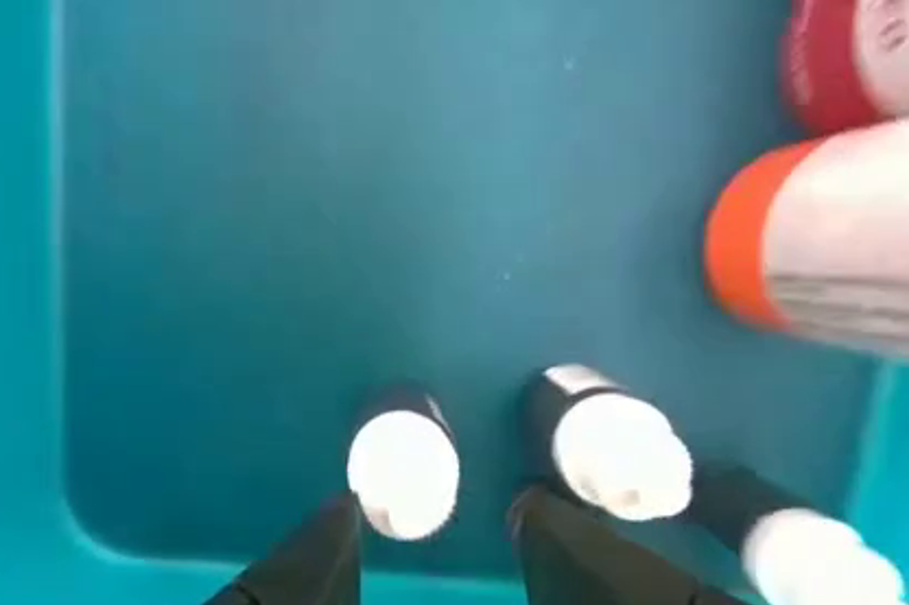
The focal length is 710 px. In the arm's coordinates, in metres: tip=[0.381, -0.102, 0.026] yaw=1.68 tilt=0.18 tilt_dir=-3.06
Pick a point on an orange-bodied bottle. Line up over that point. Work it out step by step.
Orange-bodied bottle: pixel (896, 230)
Where the gripper would land: (441, 517)
Error right in the image ≈ 0.056 m
Error up in the image ≈ 0.043 m
Image right, in the arm's axes = (cos(yaw), sin(yaw)) = (cos(1.68), sin(1.68)) = (-0.109, 0.994)
Image up, in the arm's axes = (-sin(yaw), cos(yaw)) = (-0.994, -0.109)
Move = error right × image right + error up × image up = 0.056 × (-0.109, 0.994) + 0.043 × (-0.994, -0.109) = (-0.049, 0.051) m
Target = tip + move = (0.381, -0.102) + (-0.049, 0.051) = (0.332, -0.051) m
Distance to move = √((-0.049)² + 0.051²) = 0.071 m
Lined up already (within 0.02 m)? 0.071 ≥ 0.02, so no
